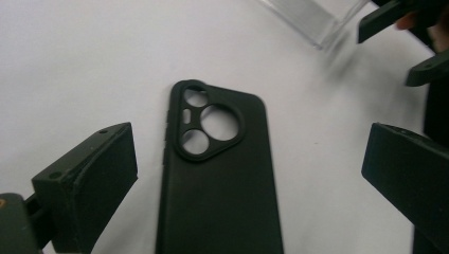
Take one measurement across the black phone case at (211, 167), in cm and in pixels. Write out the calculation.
True size ~ 7.4 cm
Edge pixels: (164, 167), (271, 167)
Apparent size = 271 - 164 = 107 px
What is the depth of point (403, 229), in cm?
19.9
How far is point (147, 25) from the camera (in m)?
0.195
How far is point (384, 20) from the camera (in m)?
0.222
